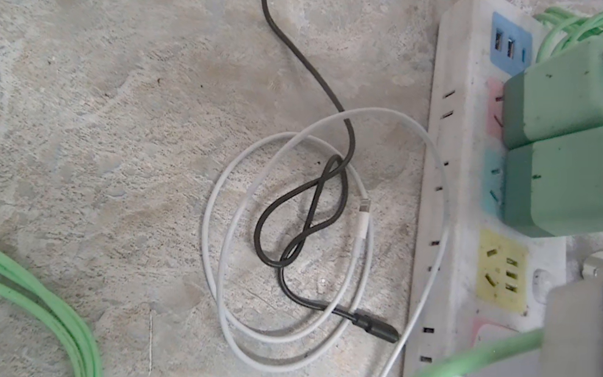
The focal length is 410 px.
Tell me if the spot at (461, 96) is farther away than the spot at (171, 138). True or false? true
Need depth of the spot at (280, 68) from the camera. around 0.223 m
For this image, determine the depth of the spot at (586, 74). around 0.222 m
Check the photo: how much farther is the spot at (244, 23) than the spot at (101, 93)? around 0.047 m
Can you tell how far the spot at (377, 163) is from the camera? around 0.244 m
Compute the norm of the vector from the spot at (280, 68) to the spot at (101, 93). around 0.094 m
